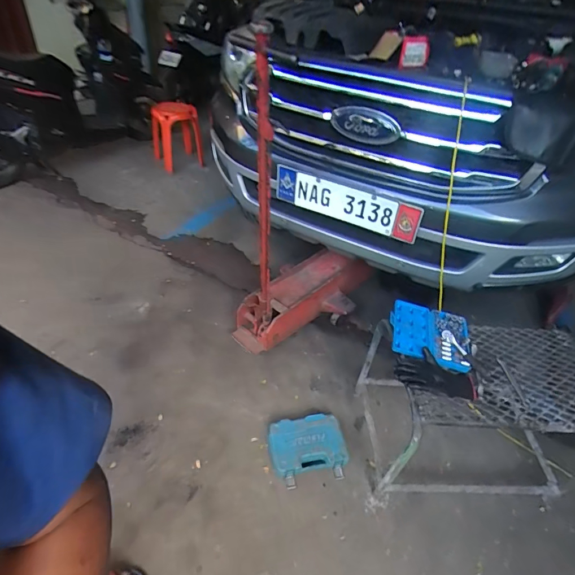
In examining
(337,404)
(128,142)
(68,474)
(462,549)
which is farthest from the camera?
(128,142)

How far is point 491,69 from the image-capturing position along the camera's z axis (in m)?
1.140

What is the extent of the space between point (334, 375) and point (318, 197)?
0.767 meters

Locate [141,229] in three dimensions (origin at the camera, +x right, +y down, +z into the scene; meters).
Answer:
(-0.883, -0.350, 2.296)

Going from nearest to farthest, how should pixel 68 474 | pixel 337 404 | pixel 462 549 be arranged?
1. pixel 68 474
2. pixel 462 549
3. pixel 337 404

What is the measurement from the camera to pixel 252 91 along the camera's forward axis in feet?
4.594

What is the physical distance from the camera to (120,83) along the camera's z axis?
2404 mm

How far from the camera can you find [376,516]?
1.232 m

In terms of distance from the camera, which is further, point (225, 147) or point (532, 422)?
point (225, 147)

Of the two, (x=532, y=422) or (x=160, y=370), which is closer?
(x=532, y=422)

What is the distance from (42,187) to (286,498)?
2.195 m

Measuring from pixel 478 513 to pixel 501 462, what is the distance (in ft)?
0.822

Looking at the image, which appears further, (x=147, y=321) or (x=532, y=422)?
(x=147, y=321)

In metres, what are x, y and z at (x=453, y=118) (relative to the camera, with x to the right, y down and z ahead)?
(0.493, -0.502, 1.126)

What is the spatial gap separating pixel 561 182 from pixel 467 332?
1.661ft

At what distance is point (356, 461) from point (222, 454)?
0.473m

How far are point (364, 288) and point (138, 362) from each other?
1.125 metres

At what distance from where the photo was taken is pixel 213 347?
1653 millimetres

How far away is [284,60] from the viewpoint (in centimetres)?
114.4

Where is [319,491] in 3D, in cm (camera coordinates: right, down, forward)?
(10.7, 68.5, 127.4)

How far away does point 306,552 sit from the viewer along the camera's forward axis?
1.141 m

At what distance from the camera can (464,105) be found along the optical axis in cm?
107.2

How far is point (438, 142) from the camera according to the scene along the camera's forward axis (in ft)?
3.697
